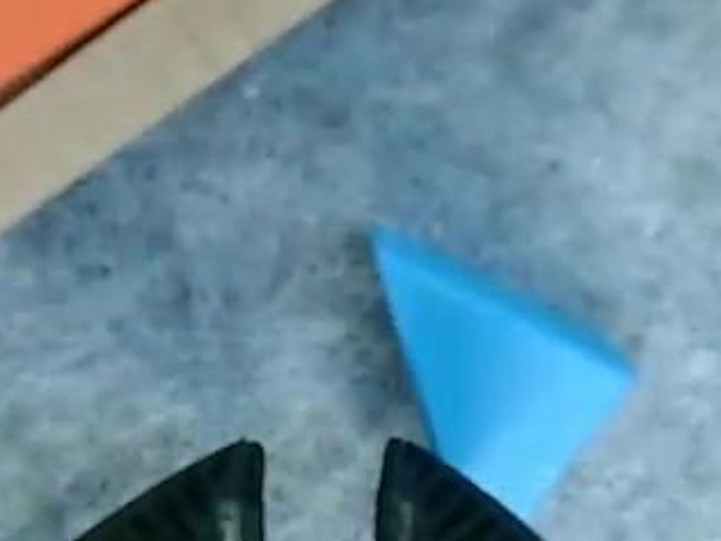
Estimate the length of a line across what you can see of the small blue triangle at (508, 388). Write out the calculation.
Physical size ≈ 2.9 cm
Opposite edges: (387, 295), (583, 445)
Apparent size = √((583 - 387)² + (445 - 295)²) = 247 px
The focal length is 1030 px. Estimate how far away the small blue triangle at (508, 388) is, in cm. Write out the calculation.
Depth = focal length × physical size / apparent size = 1030 × 2.9 / 247 = 12.1 cm
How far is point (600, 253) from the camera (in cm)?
12.3
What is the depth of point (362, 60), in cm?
11.4
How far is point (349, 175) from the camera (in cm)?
11.8
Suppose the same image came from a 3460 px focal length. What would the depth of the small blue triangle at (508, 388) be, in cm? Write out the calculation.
Depth = focal length × physical size / apparent size = 3460 × 2.9 / 247 = 40.6 cm
